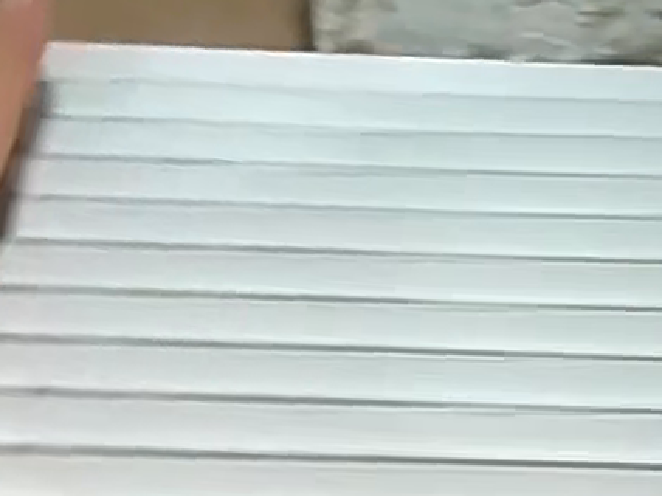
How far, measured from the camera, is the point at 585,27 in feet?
1.55

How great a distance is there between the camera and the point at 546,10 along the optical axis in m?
0.46

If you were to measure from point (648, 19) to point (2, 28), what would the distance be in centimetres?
26.7

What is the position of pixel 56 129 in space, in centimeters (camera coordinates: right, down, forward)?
(-10.8, -4.7, 45.2)

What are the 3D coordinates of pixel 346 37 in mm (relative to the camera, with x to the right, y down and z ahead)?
(7, -90, 477)

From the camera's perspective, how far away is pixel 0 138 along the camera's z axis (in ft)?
1.23

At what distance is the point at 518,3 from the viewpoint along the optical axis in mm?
460

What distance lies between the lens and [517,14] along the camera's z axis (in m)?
0.47

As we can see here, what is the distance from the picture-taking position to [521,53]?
484 millimetres

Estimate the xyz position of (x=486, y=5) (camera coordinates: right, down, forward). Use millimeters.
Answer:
(64, -100, 453)

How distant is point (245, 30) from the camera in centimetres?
53.1

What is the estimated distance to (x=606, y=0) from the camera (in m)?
0.46

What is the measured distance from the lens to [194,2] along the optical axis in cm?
53.9

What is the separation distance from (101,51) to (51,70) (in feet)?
0.07
